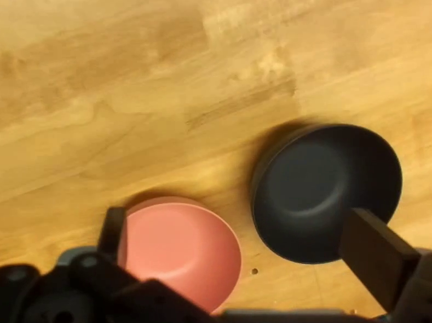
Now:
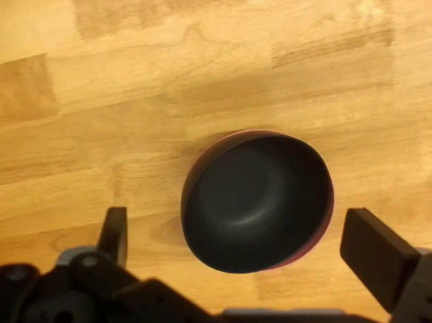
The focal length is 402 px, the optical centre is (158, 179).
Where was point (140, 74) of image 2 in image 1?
[57, 157]
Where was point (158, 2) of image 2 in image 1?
[60, 85]
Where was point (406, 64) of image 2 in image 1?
[310, 109]
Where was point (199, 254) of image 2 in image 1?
out of view
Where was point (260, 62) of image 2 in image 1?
[175, 127]
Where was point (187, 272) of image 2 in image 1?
out of view
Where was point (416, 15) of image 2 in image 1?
[312, 64]
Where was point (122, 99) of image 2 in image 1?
[43, 183]
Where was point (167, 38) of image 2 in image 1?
[77, 119]
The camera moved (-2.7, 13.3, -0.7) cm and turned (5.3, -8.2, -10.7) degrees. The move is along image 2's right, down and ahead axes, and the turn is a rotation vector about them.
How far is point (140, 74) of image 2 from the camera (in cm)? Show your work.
In image 1: (57, 157)
Lens distortion: small
Corrected for the turn = (57, 157) rotated by (-5.3, 8.2, 10.7) degrees = (119, 182)
Shift in y = 182 - 74 = 108 px
Pixels from centre = 182 - 179 = 3 px
Depth = (focal length * move down - pixels from centre * move ahead) / shift = (402 * 13.3 - 3 * (-0.7)) / 108 = (5346.6 - (-2.1)) / 108 = 5348.7 / 108 = 49.5 cm
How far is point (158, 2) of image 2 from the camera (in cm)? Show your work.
In image 1: (60, 85)
Lens distortion: small
Corrected for the turn = (60, 85) rotated by (-5.3, 8.2, 10.7) degrees = (135, 114)
Shift in y = 114 - 2 = 112 px
Pixels from centre = 114 - 179 = -65 px
Depth = (focal length * move down - pixels from centre * move ahead) / shift = (402 * 13.3 - (-65) * (-0.7)) / 112 = (5346.6 - 45.5) / 112 = 5301.1 / 112 = 47.3 cm
